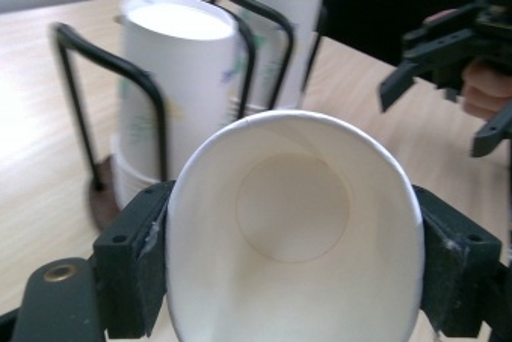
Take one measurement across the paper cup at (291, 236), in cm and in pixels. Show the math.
Actual span ≈ 6.1 cm
Edges: (168, 236), (422, 236)
Apparent span = 422 - 168 = 254 px
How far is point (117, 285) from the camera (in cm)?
6.8
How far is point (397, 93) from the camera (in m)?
0.268
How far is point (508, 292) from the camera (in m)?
0.061
